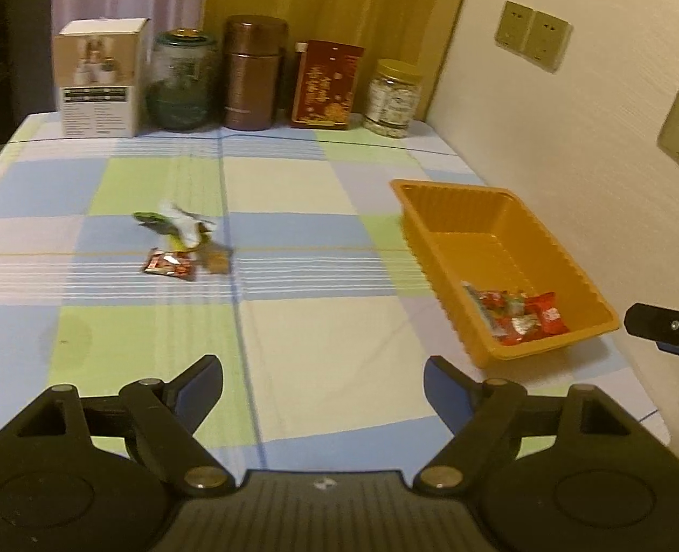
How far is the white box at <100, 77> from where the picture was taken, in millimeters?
479 millimetres or so.

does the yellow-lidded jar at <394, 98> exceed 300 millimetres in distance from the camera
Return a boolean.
true

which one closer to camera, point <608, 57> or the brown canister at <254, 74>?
Point <608, 57>, by the look of it.

